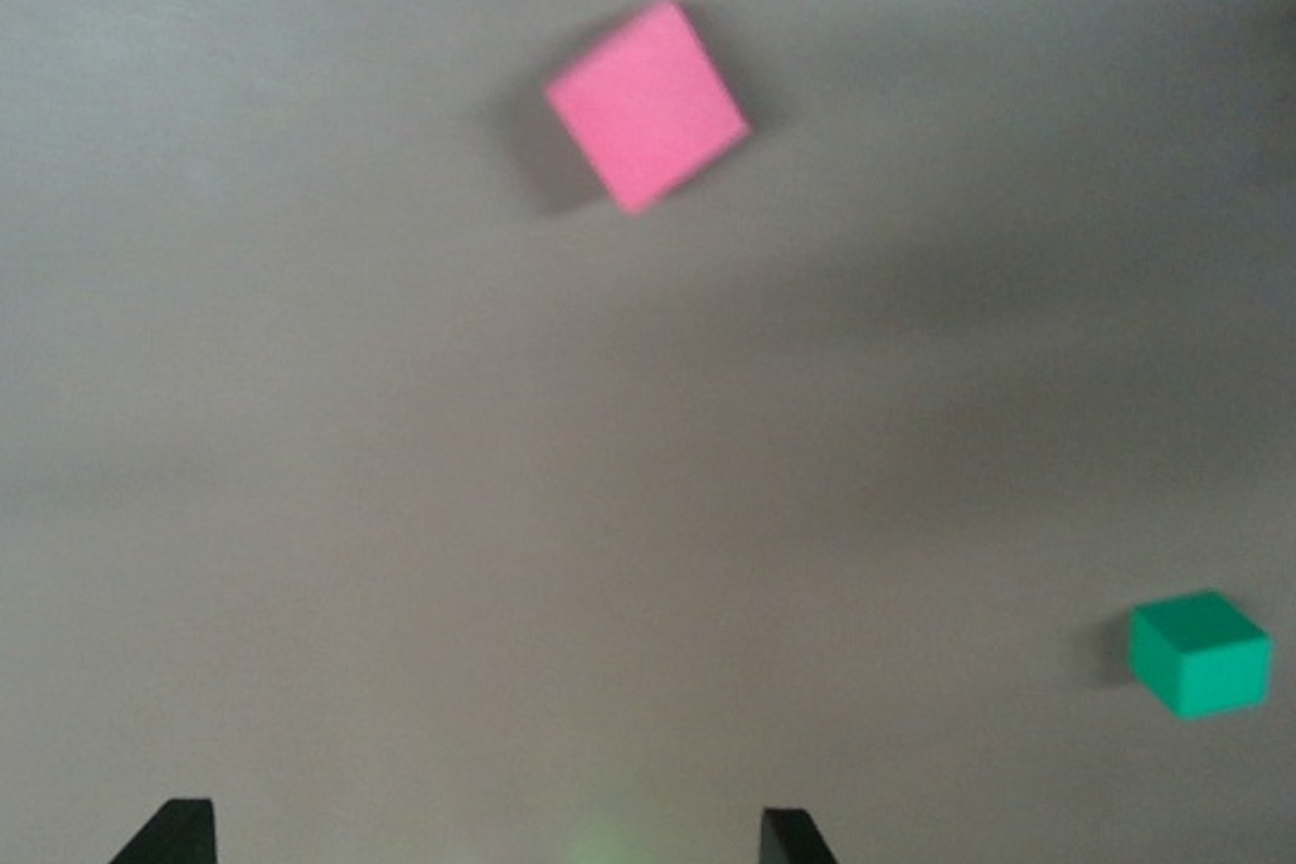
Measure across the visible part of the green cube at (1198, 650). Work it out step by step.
Physical size ≈ 7.0 cm
Edges: (1186, 596), (1212, 714)
Size in the image = √((1212 - 1186)² + (714 - 596)²) = 121 px
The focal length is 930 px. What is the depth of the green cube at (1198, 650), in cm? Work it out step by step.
Depth = focal length · physical size / size in the image = 930 · 7.0 / 121 = 53.8 cm
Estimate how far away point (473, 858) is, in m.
0.649
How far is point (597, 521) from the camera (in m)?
0.525
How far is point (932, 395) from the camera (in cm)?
49.5
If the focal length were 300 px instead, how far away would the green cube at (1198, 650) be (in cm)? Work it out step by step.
Depth = focal length · physical size / size in the image = 300 · 7.0 / 121 = 17.4 cm
